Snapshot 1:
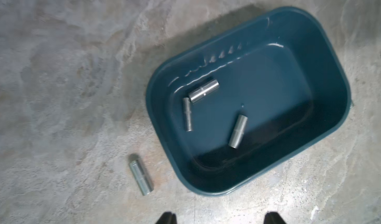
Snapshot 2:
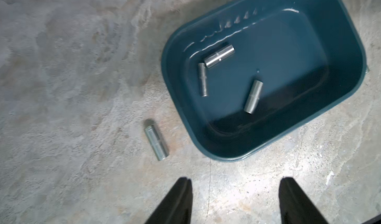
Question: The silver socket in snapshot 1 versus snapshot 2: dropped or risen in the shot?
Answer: Dropped.

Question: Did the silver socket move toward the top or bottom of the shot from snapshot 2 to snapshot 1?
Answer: Bottom.

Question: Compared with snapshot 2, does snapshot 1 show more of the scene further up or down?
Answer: Up.

